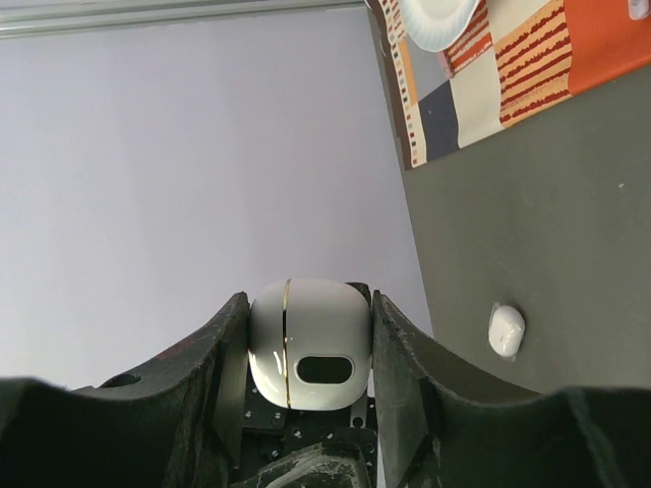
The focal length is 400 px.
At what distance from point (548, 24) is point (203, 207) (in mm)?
540

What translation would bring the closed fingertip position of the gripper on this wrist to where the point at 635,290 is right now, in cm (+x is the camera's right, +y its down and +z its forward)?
(25.3, 1.4, 16.7)

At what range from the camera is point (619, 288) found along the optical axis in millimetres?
329

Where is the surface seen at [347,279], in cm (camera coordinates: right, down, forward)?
(4.0, 5.8, 72.7)

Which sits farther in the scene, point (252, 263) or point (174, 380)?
point (252, 263)

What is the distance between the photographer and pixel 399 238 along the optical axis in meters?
0.744

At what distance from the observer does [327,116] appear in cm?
72.3

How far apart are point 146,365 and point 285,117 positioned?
677 millimetres

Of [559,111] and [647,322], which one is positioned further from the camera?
[559,111]

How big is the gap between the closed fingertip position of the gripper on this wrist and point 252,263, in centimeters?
55.9

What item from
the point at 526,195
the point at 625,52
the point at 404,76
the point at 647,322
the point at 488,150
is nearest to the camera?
the point at 625,52

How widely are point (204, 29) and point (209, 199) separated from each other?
0.973ft

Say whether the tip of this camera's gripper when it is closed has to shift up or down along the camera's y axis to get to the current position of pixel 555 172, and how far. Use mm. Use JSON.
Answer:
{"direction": "up", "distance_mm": 90}

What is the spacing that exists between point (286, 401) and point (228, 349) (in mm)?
54

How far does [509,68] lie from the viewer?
15.53 inches

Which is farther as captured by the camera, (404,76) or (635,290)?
(404,76)

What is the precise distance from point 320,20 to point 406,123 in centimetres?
27.1

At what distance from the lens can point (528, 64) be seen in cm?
36.8

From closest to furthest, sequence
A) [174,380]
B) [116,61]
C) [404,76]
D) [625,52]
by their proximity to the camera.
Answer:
[174,380] < [625,52] < [404,76] < [116,61]

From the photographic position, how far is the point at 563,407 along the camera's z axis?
0.038m

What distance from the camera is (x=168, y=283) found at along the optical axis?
66.7 cm

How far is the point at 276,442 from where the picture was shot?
8.91 inches

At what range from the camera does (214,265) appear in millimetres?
682

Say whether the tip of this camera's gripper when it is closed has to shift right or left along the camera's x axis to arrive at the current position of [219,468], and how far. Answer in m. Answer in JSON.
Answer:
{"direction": "left", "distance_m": 0.020}

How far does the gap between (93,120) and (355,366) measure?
691 mm

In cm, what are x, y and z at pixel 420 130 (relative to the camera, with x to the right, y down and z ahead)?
(14.3, -17.6, 59.8)

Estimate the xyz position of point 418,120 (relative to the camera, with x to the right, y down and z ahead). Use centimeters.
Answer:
(14.0, -19.1, 59.9)
